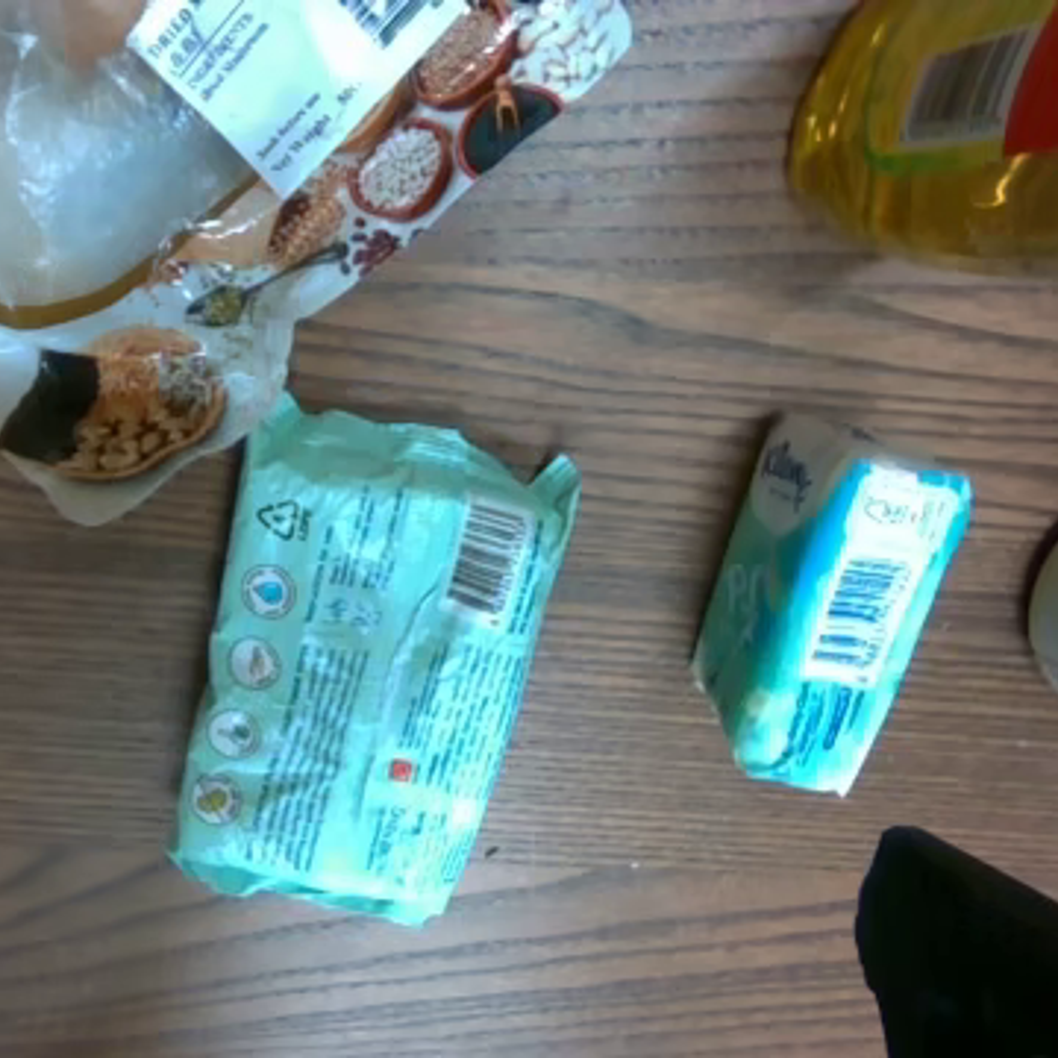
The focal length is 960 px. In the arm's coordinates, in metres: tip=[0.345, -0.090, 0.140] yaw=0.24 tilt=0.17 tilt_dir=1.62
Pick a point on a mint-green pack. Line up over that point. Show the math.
Mint-green pack: at (398, 545)
Going straight down, the gripper lands at: (375, 522)
Offset right in the picture ≈ 0.005 m
Offset up in the picture ≈ -0.005 m
Picture right, in the arm's axes = (cos(yaw), sin(yaw)) = (cos(0.24), sin(0.24)) = (0.971, 0.238)
Picture up, in the arm's axes = (-sin(yaw), cos(yaw)) = (-0.238, 0.971)
Move = offset right × picture right + offset up × picture up = 0.005 × (0.971, 0.238) + (-0.005) × (-0.238, 0.971) = (0.006, -0.004) m
Goal = tip + move = (0.345, -0.090) + (0.006, -0.004) = (0.351, -0.094) m
Distance to move = √(0.006² + (-0.004)²) = 0.007 m
Lined up before moving (within 0.02 m)? 0.007 < 0.02, so yes
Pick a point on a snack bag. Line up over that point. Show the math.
Snack bag: at (154, 166)
Going straight down, the gripper lands at: (375, 522)
Offset right in the picture ≈ -0.042 m
Offset up in the picture ≈ 0.074 m
Picture right, in the arm's axes = (cos(yaw), sin(yaw)) = (cos(0.24), sin(0.24)) = (0.971, 0.238)
Picture up, in the arm's axes = (-sin(yaw), cos(yaw)) = (-0.238, 0.971)
Move = offset right × picture right + offset up × picture up = -0.042 × (0.971, 0.238) + 0.074 × (-0.238, 0.971) = (-0.058, 0.062) m
Goal = tip + move = (0.345, -0.090) + (-0.058, 0.062) = (0.287, -0.028) m
Distance to move = √((-0.058)² + 0.062²) = 0.085 m
Lined up before moving (within 0.02 m)? 0.085 ≥ 0.02, so no
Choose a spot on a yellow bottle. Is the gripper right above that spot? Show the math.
Yellow bottle: at (1056, 133)
Going straight down, the gripper lands at: (375, 522)
Offset right in the picture ≈ 0.095 m
Offset up in the picture ≈ 0.077 m
Picture right, in the arm's axes = (cos(yaw), sin(yaw)) = (cos(0.24), sin(0.24)) = (0.971, 0.238)
Picture up, in the arm's axes = (-sin(yaw), cos(yaw)) = (-0.238, 0.971)
Move = offset right × picture right + offset up × picture up = 0.095 × (0.971, 0.238) + 0.077 × (-0.238, 0.971) = (0.074, 0.097) m
Goal = tip + move = (0.345, -0.090) + (0.074, 0.097) = (0.419, 0.007) m
Distance to move = √(0.074² + 0.097²) = 0.122 m
Lined up (within 0.02 m)? 0.122 ≥ 0.02, so no
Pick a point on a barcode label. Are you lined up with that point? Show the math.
Barcode label: at (501, 530)
Going straight down, the gripper lands at: (375, 522)
Offset right in the picture ≈ 0.028 m
Offset up in the picture ≈ -0.002 m
Picture right, in the arm's axes = (cos(yaw), sin(yaw)) = (cos(0.24), sin(0.24)) = (0.971, 0.238)
Picture up, in the arm's axes = (-sin(yaw), cos(yaw)) = (-0.238, 0.971)
Move = offset right × picture right + offset up × picture up = 0.028 × (0.971, 0.238) + (-0.002) × (-0.238, 0.971) = (0.028, 0.005) m
Goal = tip + move = (0.345, -0.090) + (0.028, 0.005) = (0.373, -0.085) m
Distance to move = √(0.028² + 0.005²) = 0.028 m
Lined up (within 0.02 m)? 0.028 ≥ 0.02, so no
